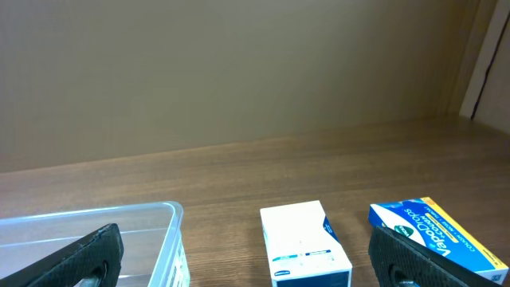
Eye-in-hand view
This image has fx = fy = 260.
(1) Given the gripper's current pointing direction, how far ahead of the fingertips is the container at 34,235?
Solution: Looks like 13.8 centimetres.
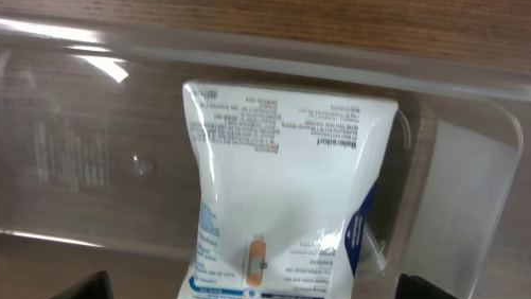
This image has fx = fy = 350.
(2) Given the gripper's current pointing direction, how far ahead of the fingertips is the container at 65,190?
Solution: Looks like 10.2 centimetres.
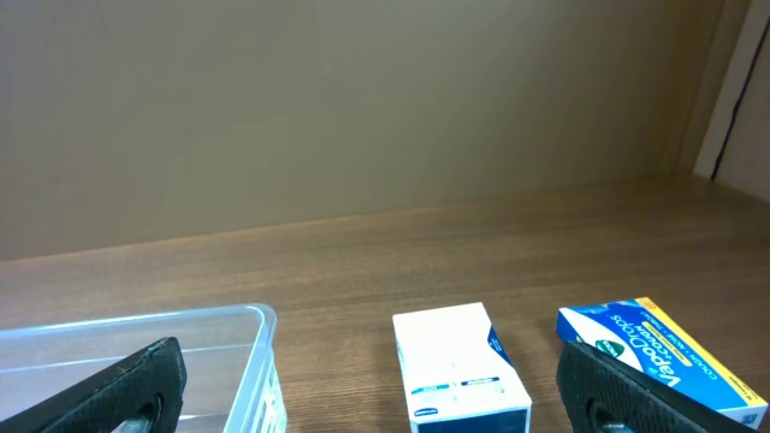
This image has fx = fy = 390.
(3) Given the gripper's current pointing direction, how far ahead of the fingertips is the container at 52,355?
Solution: Looks like 13.7 centimetres.
